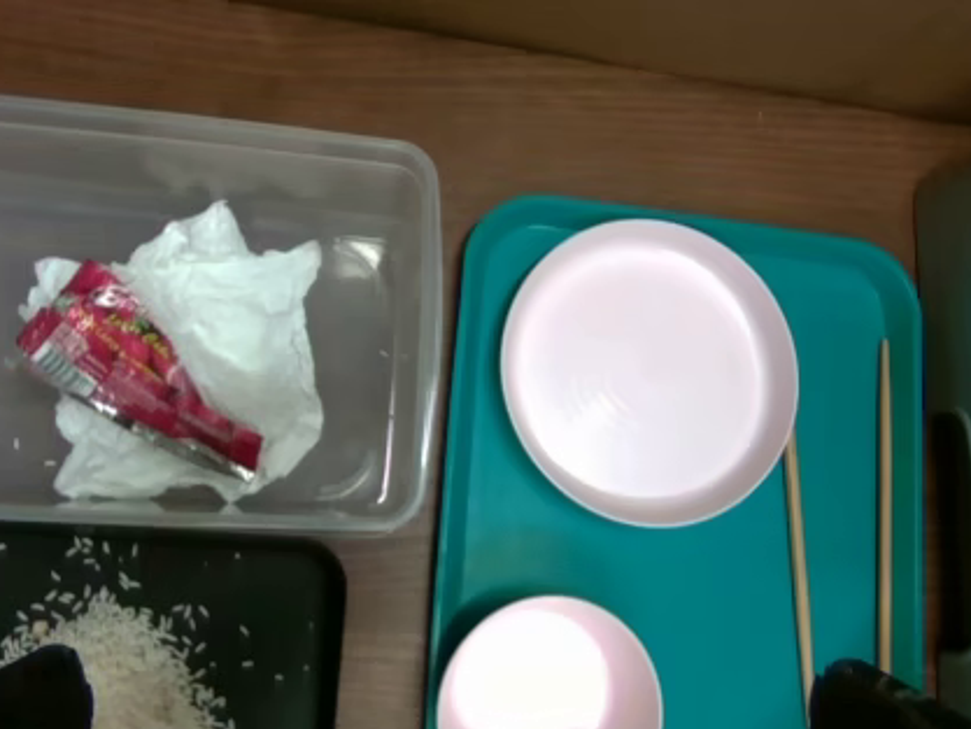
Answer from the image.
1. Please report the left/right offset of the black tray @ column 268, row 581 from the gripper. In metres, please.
left 0.103 metres
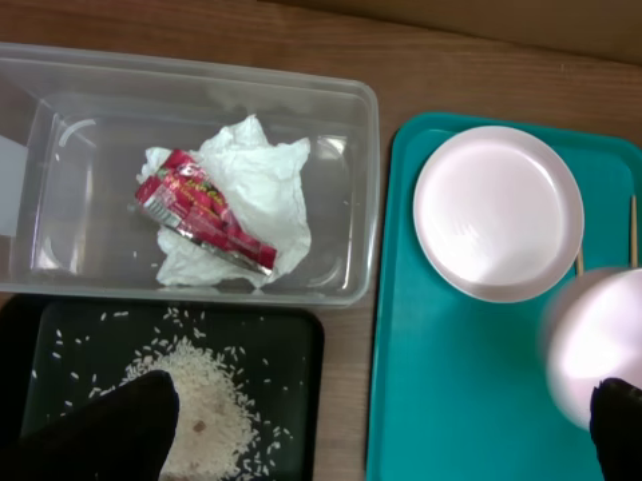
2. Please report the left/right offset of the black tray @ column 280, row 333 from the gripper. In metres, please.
left 0.103 metres
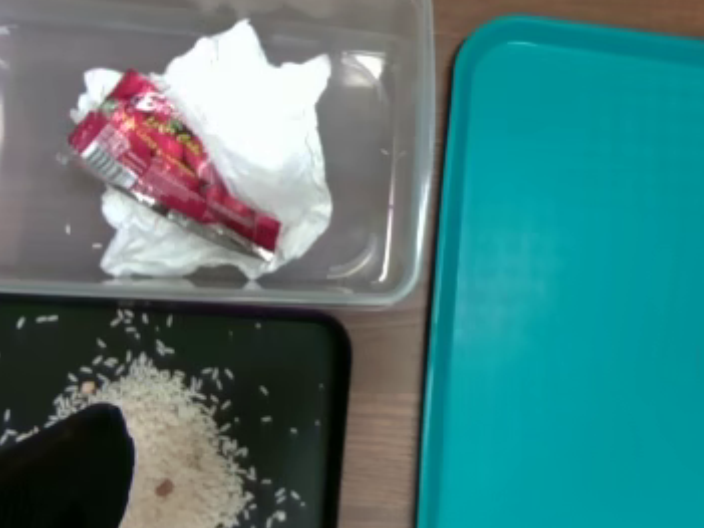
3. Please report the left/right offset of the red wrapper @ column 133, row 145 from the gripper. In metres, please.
left 0.181 metres
